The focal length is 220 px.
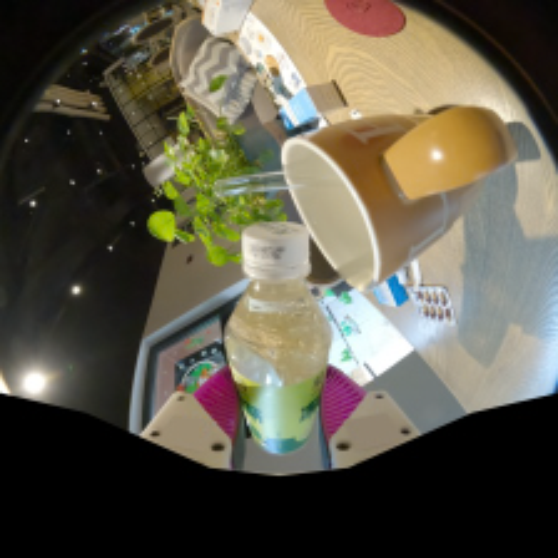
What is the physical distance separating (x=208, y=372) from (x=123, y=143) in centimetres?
585.4

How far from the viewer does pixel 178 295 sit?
214.2 centimetres

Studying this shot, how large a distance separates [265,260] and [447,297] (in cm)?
23.5

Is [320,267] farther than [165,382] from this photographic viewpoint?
No

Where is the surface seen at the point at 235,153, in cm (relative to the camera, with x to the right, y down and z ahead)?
(-6.6, -18.3, 27.7)

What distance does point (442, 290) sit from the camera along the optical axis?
0.20 m

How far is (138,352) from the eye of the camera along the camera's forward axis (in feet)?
5.56

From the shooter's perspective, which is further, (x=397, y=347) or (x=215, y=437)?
(x=397, y=347)

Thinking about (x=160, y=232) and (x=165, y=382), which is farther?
(x=165, y=382)

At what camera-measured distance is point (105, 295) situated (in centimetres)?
180.5

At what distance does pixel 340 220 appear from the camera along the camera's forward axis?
14.4 centimetres

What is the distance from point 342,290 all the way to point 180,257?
2.45 meters

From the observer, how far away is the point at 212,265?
2247 mm

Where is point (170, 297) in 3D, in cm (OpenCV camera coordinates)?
(-121.7, 22.0, 219.4)

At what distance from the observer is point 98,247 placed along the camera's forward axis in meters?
2.07

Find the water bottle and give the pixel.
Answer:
[277,349]

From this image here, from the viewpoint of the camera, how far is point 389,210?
67 mm

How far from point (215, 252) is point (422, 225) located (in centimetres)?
39.1
